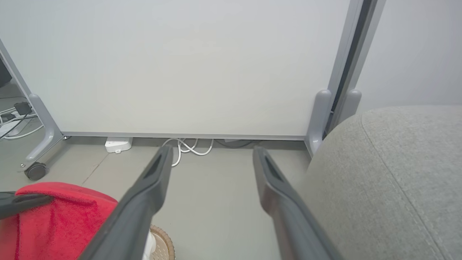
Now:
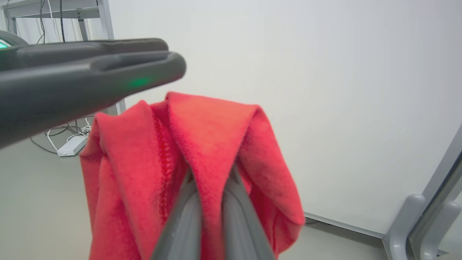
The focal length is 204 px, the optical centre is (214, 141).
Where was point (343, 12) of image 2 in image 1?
out of view
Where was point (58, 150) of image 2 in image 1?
out of view
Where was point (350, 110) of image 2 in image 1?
[247, 15]
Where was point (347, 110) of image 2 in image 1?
[245, 15]
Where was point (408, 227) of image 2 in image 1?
[322, 123]
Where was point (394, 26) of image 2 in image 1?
out of view
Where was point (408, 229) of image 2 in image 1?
[323, 124]
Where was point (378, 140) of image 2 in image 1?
[280, 43]
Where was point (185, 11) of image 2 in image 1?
out of view
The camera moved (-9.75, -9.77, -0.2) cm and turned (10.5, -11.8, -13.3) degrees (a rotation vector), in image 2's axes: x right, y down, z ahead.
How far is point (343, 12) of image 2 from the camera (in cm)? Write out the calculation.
Match in image 1: out of view, so can't triangulate
Depth by eye: about 41.7 cm
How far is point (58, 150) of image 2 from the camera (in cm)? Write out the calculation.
Match in image 1: out of view, so can't triangulate
Depth by eye: about 111.5 cm
